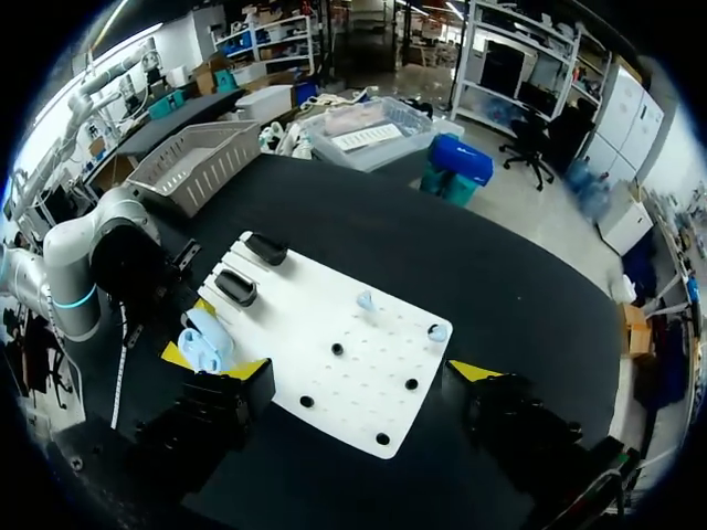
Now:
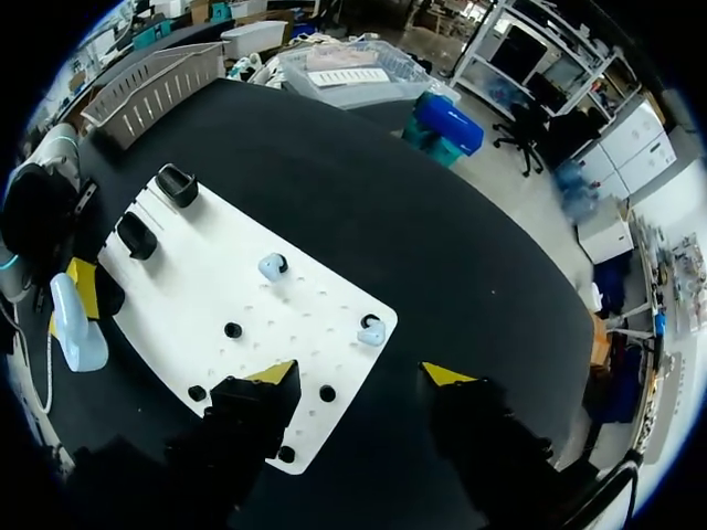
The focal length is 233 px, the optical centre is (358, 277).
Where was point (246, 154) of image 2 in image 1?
[314, 220]
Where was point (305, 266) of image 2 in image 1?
[383, 300]
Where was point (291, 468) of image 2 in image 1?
[386, 450]
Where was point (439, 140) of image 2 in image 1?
[454, 178]
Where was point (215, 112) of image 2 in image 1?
[273, 185]
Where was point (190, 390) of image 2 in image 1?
[301, 399]
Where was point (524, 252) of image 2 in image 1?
[540, 261]
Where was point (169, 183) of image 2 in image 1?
[261, 246]
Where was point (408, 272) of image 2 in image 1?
[454, 293]
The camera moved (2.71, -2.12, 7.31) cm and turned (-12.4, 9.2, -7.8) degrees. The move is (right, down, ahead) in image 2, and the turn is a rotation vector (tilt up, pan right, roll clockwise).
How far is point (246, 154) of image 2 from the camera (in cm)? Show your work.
Match in image 1: (314, 220)
Lens distortion: too large to triangulate
Depth by eye ≈ 20.6 cm
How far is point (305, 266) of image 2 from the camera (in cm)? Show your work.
Match in image 1: (383, 300)
Lens distortion: small
Without the rotation = (383, 300) rotated by (12.4, -9.2, 7.8) degrees = (346, 250)
Disparity in x = 346 - 305 = 41 px
Pixels from centre = 346 - 358 = -12 px
Depth = (focal length · move right - pixels from centre · move ahead) / disparity = (233 · 2.71 - (-12) · 7.31) / 41 = (631.43 - (-87.72)) / 41 = 719.15 / 41 = 17.5 cm
